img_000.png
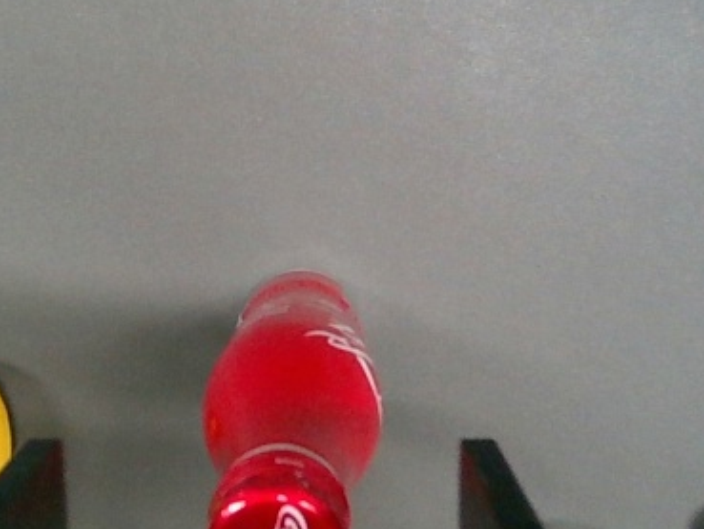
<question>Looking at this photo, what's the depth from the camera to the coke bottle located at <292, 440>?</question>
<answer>15.3 cm.</answer>
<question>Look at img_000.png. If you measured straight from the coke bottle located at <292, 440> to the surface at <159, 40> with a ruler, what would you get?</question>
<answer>19.9 cm.</answer>
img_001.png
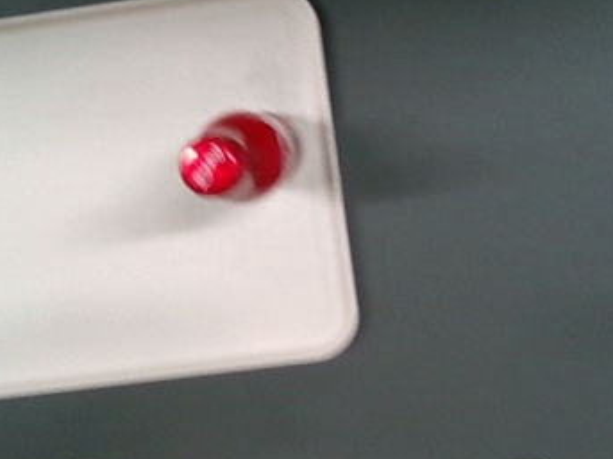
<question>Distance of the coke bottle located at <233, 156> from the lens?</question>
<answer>31.1 cm.</answer>
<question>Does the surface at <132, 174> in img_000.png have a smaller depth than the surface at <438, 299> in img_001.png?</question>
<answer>Yes.</answer>
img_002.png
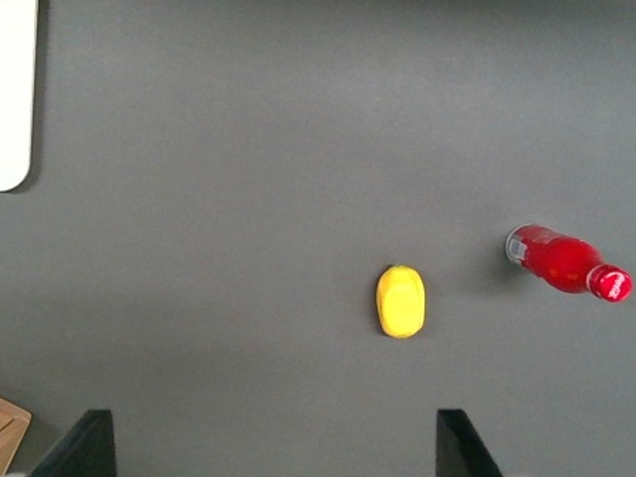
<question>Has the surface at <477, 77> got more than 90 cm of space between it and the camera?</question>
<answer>No.</answer>
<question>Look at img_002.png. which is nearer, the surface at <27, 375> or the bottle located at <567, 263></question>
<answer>The bottle located at <567, 263>.</answer>
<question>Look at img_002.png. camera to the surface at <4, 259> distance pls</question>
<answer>60.7 cm.</answer>
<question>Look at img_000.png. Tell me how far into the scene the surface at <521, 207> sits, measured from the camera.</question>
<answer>31.0 cm.</answer>
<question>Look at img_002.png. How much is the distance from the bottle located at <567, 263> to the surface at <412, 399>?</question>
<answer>25.2 cm.</answer>
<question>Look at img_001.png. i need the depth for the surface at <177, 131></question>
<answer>48.5 cm.</answer>
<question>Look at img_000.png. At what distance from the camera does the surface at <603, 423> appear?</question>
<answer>32.6 cm.</answer>
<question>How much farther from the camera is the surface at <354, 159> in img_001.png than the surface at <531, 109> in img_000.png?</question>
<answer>17.8 cm.</answer>
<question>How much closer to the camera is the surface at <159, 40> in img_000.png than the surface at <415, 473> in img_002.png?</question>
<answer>36.8 cm.</answer>
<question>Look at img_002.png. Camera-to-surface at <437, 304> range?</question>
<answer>62.6 cm.</answer>
